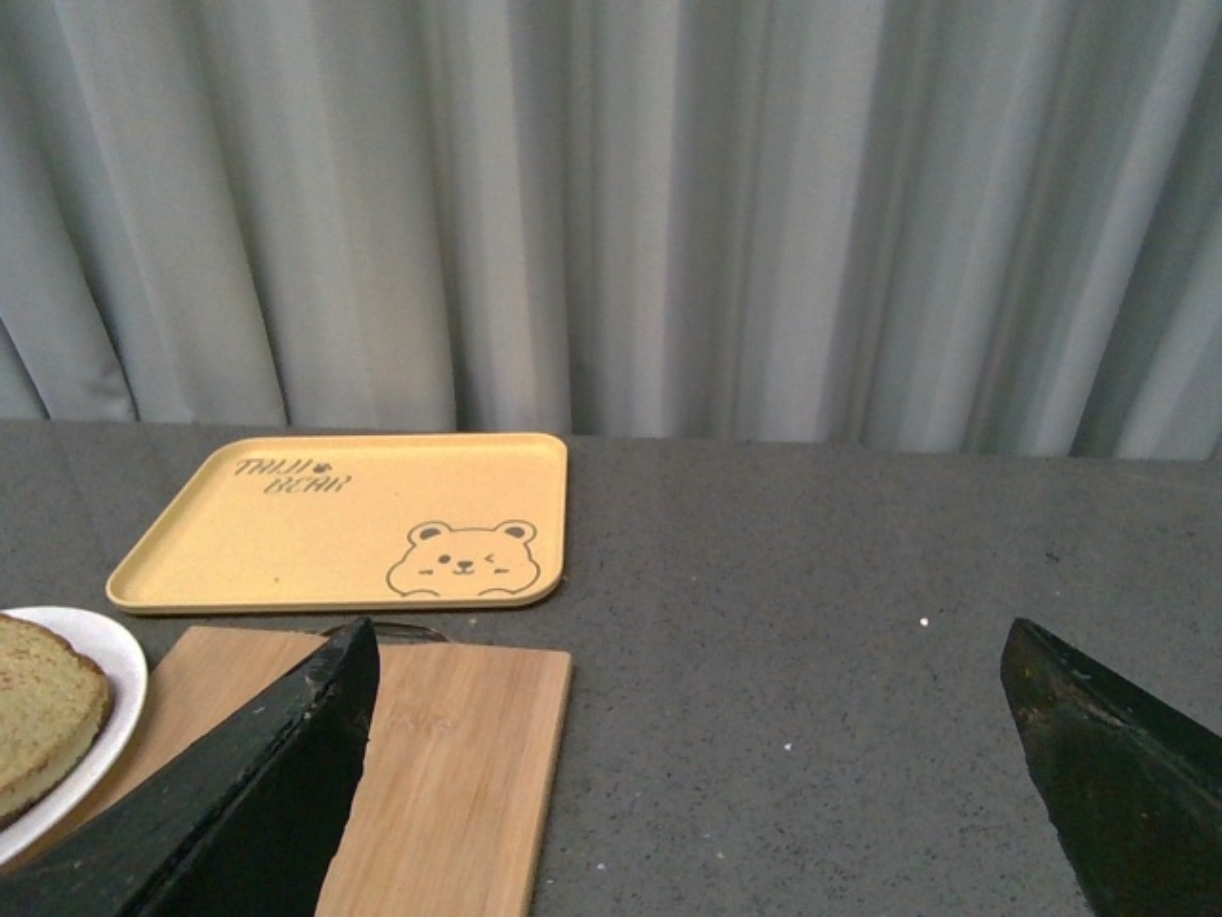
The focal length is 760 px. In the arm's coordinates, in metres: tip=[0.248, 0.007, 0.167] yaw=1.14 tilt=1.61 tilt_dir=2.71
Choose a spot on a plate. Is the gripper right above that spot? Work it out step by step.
Plate: pixel (126, 673)
Spot straight below the gripper: below the picture
Offset right in the picture ≈ -0.294 m
Offset up in the picture ≈ 0.246 m
Picture right, in the arm's axes = (cos(yaw), sin(yaw)) = (cos(1.14), sin(1.14)) = (0.418, 0.909)
Picture up, in the arm's axes = (-sin(yaw), cos(yaw)) = (-0.909, 0.418)
Move = offset right × picture right + offset up × picture up = -0.294 × (0.418, 0.909) + 0.246 × (-0.909, 0.418) = (-0.347, -0.164) m
Target = tip + move = (0.248, 0.007) + (-0.347, -0.164) = (-0.099, -0.157) m
Length of the move = √((-0.347)² + (-0.164)²) = 0.384 m
Lined up (within 0.02 m)? 0.384 ≥ 0.02, so no
